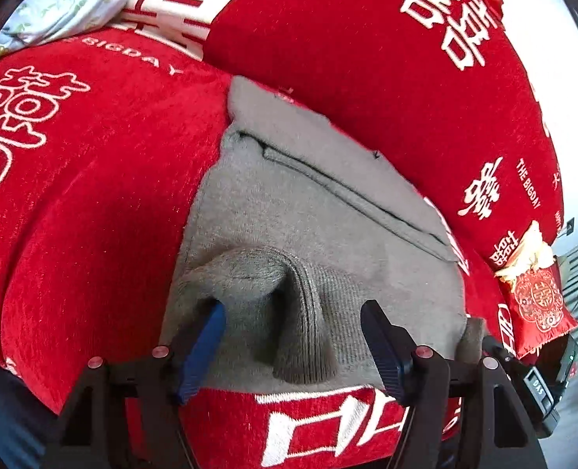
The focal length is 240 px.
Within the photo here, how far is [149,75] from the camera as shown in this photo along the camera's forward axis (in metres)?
0.233

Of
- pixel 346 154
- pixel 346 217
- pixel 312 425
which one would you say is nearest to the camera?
pixel 312 425

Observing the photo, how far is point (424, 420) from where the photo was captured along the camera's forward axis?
4.2 centimetres

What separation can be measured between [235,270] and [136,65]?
33.3cm

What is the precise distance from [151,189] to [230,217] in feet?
0.207

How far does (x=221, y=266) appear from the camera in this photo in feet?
0.381

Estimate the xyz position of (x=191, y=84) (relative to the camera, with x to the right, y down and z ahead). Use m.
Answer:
(-0.142, -0.218, 0.281)

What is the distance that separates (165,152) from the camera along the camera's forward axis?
0.572ft

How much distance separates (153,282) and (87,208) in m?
0.075

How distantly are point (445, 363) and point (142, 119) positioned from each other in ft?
0.946

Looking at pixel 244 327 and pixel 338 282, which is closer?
pixel 244 327

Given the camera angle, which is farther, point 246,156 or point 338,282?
point 246,156

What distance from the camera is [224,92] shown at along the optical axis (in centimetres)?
29.2

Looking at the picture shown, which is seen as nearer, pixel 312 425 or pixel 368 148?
pixel 312 425

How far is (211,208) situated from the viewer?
0.507 ft

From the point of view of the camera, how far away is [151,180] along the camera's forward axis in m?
0.154

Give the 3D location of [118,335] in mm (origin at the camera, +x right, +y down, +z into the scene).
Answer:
(-94, 55, 100)

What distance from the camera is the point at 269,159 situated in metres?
0.211

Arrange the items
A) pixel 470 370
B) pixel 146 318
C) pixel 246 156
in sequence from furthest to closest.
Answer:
pixel 246 156, pixel 146 318, pixel 470 370

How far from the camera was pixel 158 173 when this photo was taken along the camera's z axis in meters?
0.160

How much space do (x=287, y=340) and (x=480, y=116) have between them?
1.969 feet

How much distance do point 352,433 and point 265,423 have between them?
0.084m

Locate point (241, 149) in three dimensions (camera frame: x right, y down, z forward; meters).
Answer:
(-0.041, -0.073, 0.197)
